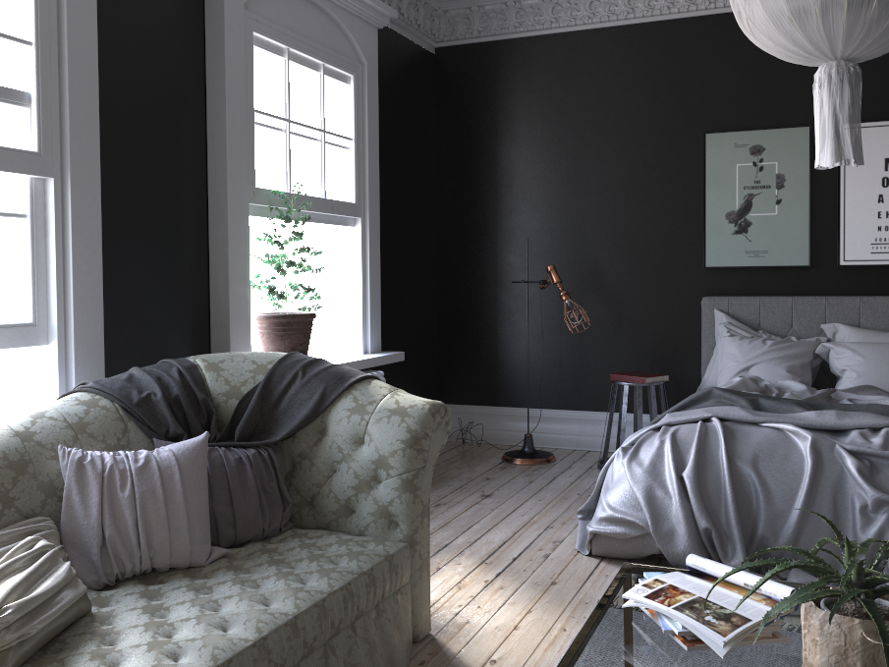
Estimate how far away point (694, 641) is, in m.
2.17
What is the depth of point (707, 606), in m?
2.09
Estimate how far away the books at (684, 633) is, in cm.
222.0
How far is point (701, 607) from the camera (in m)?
2.21
